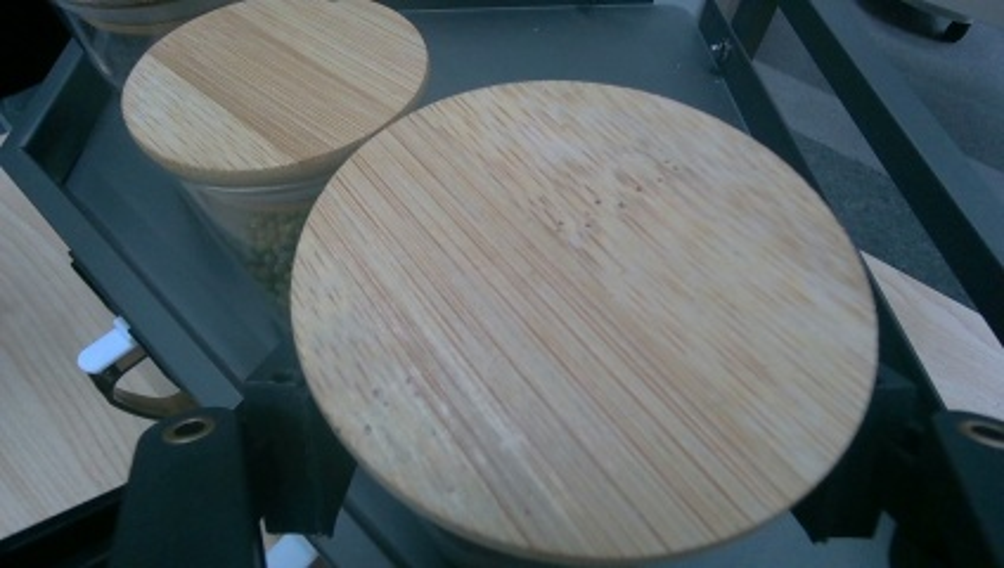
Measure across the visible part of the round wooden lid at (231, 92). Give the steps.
Actual size: about 6.4 cm
Endpoints: (124, 92), (420, 92)
Apparent size = 420 - 124 = 296 px
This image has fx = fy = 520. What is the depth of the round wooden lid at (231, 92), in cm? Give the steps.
Depth = focal length * actual size / apparent size = 520 * 6.4 / 296 = 11.2 cm
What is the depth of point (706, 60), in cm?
24.9
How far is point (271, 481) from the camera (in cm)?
7.9
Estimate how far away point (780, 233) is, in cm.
5.9
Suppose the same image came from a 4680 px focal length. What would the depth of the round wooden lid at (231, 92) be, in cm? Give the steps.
Depth = focal length * actual size / apparent size = 4680 * 6.4 / 296 = 101.2 cm
